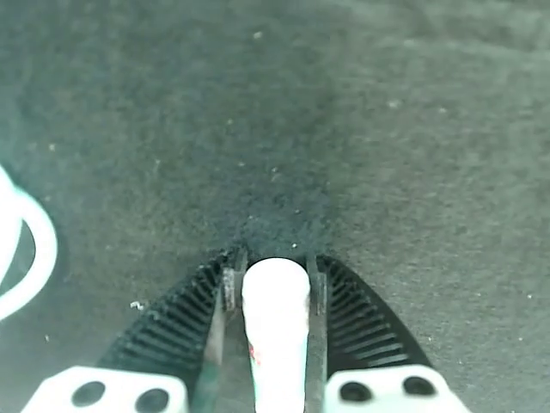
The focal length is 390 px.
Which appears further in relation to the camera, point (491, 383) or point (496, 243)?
point (491, 383)

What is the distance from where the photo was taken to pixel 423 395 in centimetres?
7.7

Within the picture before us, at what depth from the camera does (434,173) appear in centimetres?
9.7

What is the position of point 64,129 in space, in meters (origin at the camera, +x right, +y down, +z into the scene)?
(-0.052, -0.018, 0.100)

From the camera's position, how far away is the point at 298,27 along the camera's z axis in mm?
77

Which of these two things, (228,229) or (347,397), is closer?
(347,397)

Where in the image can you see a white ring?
(30, 257)

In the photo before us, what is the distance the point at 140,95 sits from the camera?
91 millimetres

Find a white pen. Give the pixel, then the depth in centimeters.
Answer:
(275, 318), 11.5 centimeters

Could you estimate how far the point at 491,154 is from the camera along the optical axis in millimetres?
92

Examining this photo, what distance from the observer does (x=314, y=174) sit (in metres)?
0.101

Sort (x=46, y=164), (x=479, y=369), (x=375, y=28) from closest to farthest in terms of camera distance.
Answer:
(x=375, y=28) → (x=46, y=164) → (x=479, y=369)

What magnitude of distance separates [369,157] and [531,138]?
3.6cm

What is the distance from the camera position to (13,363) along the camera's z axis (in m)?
0.191

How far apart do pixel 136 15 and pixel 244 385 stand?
0.531 feet

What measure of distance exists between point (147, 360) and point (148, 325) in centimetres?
1.1

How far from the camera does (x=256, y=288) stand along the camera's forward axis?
0.375 ft

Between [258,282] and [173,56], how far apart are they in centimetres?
6.5

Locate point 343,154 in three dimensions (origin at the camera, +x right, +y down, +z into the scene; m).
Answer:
(0.018, -0.011, 0.096)
